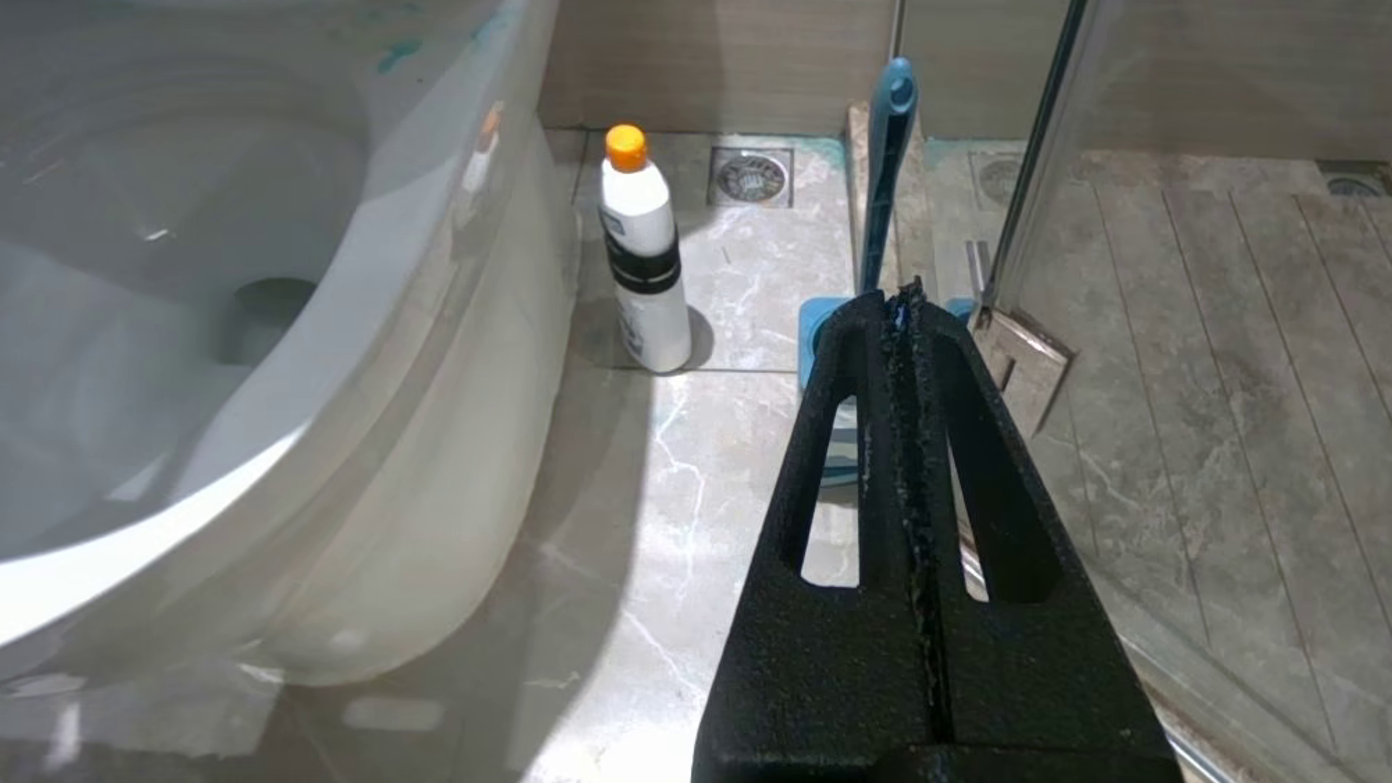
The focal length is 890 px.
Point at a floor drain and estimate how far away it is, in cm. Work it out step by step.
Pixel: (748, 180)
Endpoints: (713, 176), (790, 178)
Span in the image = √((790 − 713)² + (178 − 176)²) = 77 px
Actual span ≈ 9.4 cm
Distance from the camera = focal length × actual span ÷ span in the image = 890 × 9.4 ÷ 77 = 108.6 cm
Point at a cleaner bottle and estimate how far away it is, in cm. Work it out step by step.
Pixel: (637, 194)
Endpoints: (608, 254), (678, 242)
Span in the image = √((678 − 608)² + (254 − 242)²) = 71 px
Actual span ≈ 6.1 cm
Distance from the camera = focal length × actual span ÷ span in the image = 890 × 6.1 ÷ 71 = 76.5 cm
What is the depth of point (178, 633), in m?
0.393
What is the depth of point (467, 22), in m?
0.559
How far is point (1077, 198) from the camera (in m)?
0.447
